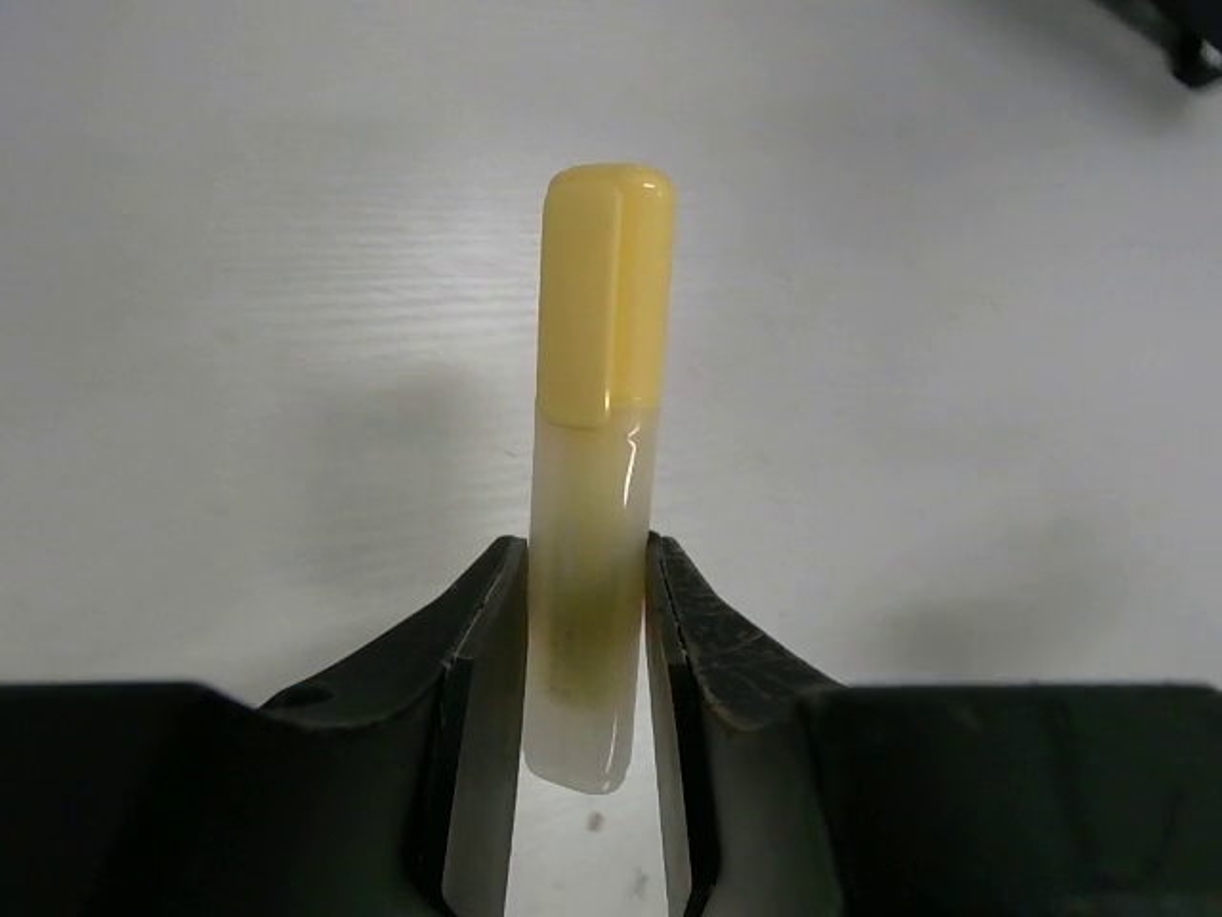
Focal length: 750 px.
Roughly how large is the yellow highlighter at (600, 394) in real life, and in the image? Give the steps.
Physical size ≈ 11.7 cm
Endpoints: (582, 789), (611, 165)
Size in pixels = √((611 − 582)² + (789 − 165)²) = 625 px
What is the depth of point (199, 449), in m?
0.187
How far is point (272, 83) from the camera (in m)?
0.194
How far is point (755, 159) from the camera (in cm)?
25.1
